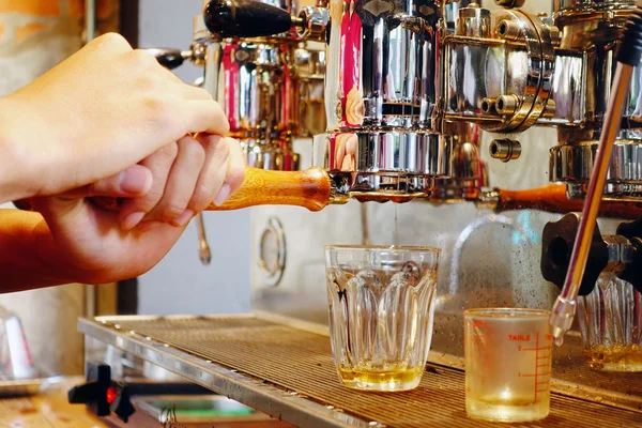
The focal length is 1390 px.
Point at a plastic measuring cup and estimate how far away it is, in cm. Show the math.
Pixel: (507, 364)
Opposite edges: (505, 308), (509, 421)
Span in pixels = √((509 - 505)² + (421 - 308)²) = 113 px
Actual span ≈ 6.0 cm
Distance from the camera = focal length · actual span / span in pixels = 1390 · 6.0 / 113 = 73.8 cm
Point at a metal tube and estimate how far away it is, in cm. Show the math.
Pixel: (591, 205)
Opposite edges: (556, 342), (625, 64)
Span in pixels = √((625 - 556)² + (342 - 64)²) = 286 px
Actual span ≈ 14.0 cm
Distance from the camera = focal length · actual span / span in pixels = 1390 · 14.0 / 286 = 68.0 cm
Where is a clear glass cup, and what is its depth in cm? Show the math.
Pixel: (381, 314)
Opposite edges: (380, 390), (382, 246)
Span in pixels = √((382 - 380)² + (390 - 246)²) = 144 px
Actual span ≈ 8.6 cm
Distance from the camera = focal length · actual span / span in pixels = 1390 · 8.6 / 144 = 83.0 cm
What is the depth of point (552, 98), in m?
0.863
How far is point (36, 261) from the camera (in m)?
0.830
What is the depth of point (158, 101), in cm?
67.0
